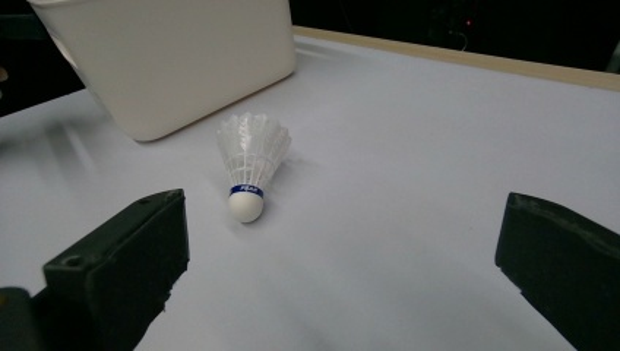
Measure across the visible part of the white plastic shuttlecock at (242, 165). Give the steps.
True size: about 7.1 cm
Edges: (228, 199), (263, 115)
Apparent size = sqrt((263 - 228)^2 + (199 - 115)^2) = 91 px
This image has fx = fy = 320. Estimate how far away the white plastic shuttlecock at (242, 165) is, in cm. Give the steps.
Depth = focal length * true size / apparent size = 320 * 7.1 / 91 = 25.0 cm
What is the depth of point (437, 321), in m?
0.165
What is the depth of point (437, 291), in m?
0.177
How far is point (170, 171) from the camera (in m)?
0.310
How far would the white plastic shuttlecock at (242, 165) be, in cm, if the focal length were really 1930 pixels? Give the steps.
Depth = focal length * true size / apparent size = 1930 * 7.1 / 91 = 150.6 cm
